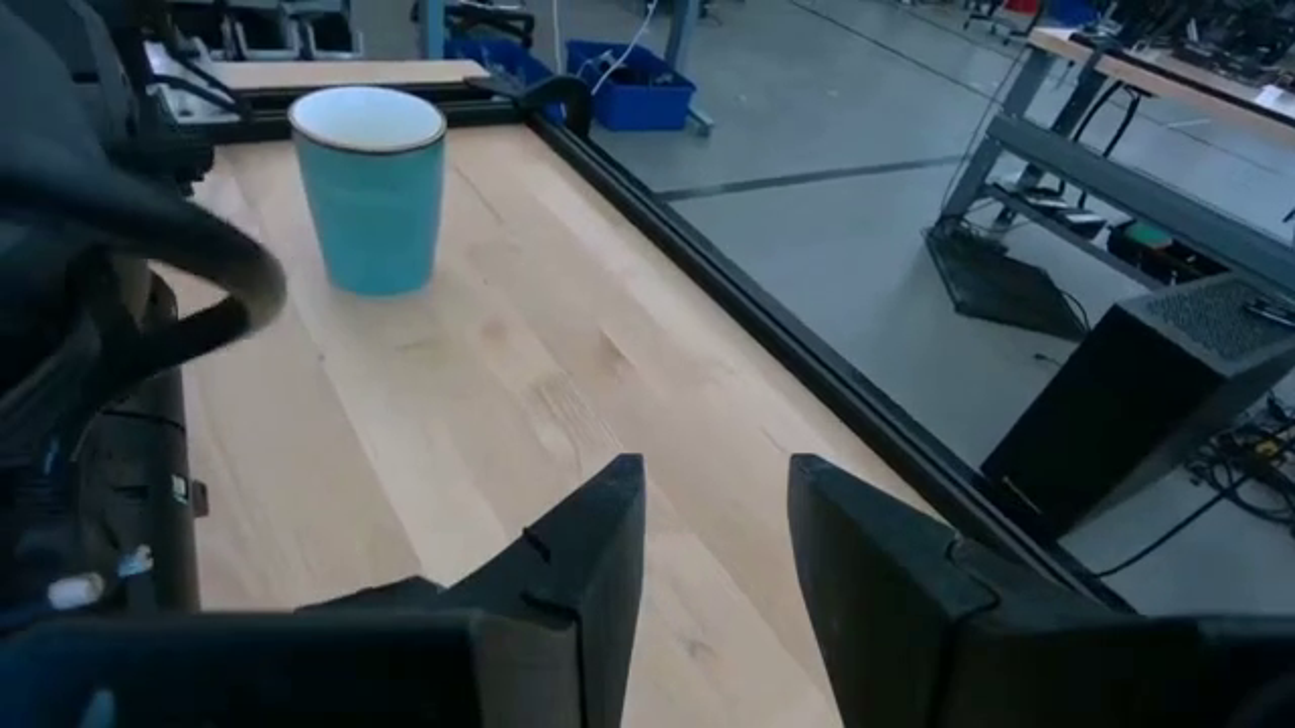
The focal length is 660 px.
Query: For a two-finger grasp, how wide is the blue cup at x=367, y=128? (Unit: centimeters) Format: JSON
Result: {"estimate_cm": 8.3}
